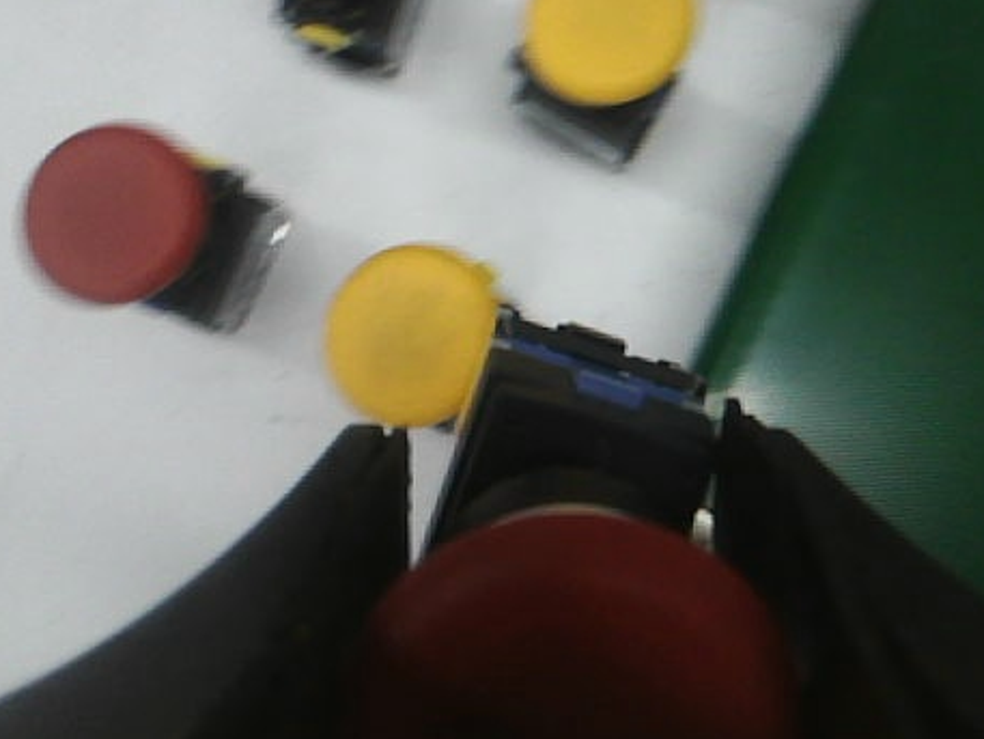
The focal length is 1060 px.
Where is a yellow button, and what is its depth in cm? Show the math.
Position in the image: (614, 5)
Edge pixels: (530, 6), (693, 26)
Apparent span = √((693 - 530)² + (26 - 6)²) = 164 px
Real span ≈ 3.6 cm
Distance = focal length · real span / apparent span = 1060 · 3.6 / 164 = 23.3 cm
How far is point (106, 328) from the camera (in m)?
0.298
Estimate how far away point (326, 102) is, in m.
0.305
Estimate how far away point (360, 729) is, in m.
0.085
